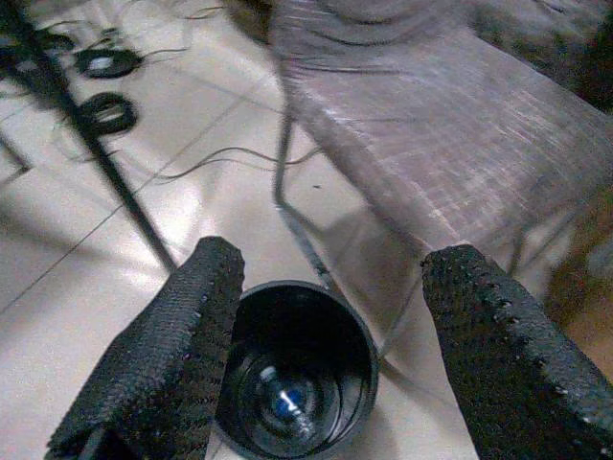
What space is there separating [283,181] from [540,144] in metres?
0.512

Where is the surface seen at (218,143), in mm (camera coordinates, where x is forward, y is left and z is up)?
(1010, 227, 207)

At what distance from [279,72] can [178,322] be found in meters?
0.552

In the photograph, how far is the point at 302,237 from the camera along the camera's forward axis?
859 mm

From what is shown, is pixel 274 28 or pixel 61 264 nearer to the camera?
pixel 274 28

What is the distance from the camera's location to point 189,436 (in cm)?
6.3

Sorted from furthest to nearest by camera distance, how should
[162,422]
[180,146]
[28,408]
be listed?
[180,146] > [28,408] > [162,422]

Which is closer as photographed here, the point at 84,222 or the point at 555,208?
the point at 555,208

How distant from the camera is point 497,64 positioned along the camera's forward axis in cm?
54.6

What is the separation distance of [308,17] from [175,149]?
585 mm

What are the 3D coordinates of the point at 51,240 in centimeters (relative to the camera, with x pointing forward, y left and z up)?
(85.3, 56.2, -3.9)

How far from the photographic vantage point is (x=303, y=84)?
0.536 meters

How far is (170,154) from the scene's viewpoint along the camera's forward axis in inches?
38.85

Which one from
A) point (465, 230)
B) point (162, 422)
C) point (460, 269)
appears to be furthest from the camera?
point (465, 230)

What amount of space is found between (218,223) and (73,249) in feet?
1.041

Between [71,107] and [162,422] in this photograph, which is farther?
[71,107]

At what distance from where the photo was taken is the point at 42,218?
88.4 centimetres

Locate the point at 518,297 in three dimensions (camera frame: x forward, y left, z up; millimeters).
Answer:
(71, -39, -14)

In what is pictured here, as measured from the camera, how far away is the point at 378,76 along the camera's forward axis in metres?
0.536

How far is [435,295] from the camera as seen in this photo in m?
0.098

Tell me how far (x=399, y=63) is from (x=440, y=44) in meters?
0.081

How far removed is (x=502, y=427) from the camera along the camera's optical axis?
0.067 metres

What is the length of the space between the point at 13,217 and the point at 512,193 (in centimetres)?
100.8
